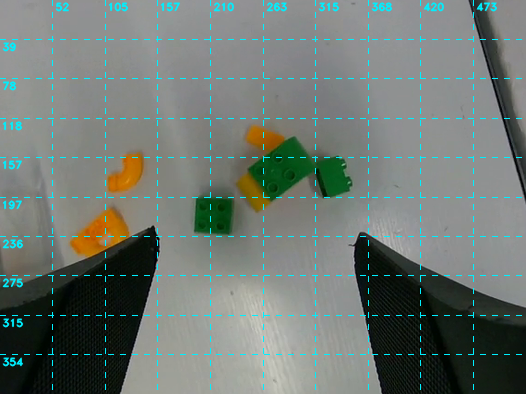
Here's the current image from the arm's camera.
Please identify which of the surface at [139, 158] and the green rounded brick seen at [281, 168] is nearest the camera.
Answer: green rounded brick seen at [281, 168]
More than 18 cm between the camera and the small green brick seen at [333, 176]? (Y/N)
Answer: Y
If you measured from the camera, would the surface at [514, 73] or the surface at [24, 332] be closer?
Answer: surface at [24, 332]
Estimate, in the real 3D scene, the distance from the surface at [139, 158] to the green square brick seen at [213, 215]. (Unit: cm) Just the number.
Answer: 8.9
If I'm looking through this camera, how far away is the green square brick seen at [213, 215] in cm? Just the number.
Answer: 31.1
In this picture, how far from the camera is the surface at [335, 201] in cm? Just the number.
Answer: 32.6
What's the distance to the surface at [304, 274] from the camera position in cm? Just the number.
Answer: 32.6
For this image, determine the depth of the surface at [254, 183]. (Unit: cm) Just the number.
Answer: 28.5
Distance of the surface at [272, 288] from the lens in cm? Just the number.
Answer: 32.7
